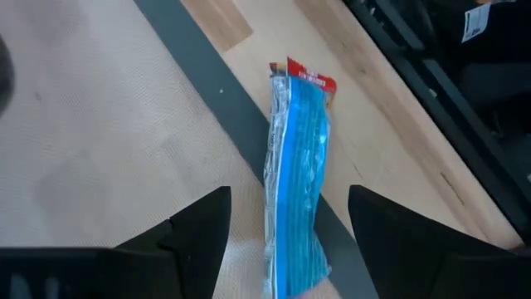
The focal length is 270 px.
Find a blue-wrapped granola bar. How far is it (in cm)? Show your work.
Location: (296, 179)
Endpoints: (264, 178), (323, 180)
Span in pixels = sqrt((323 - 264)^2 + (180 - 178)^2) = 59 px
Actual span ≈ 3.0 cm
Depth = focal length * actual span / span in pixels = 270 * 3.0 / 59 = 13.7 cm
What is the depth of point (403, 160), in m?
0.15
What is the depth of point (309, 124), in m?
0.14
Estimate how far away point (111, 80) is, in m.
0.18
